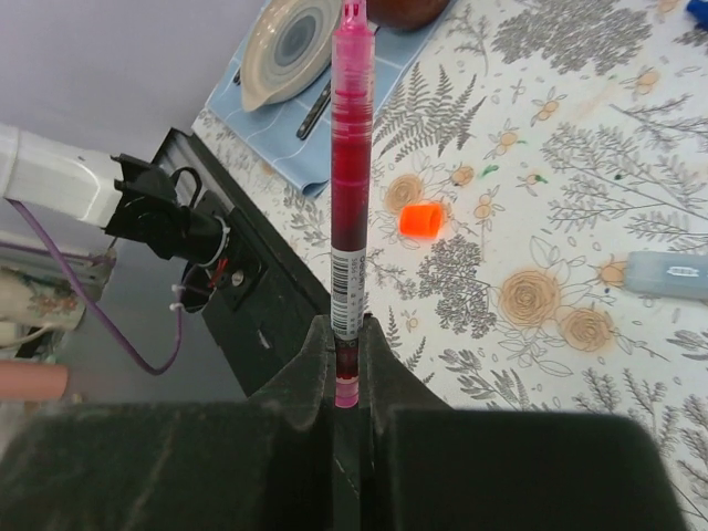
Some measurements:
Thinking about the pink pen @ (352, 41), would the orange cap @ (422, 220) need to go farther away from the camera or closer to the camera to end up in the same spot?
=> closer
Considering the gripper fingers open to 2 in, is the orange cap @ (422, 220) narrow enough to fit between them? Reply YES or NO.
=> YES
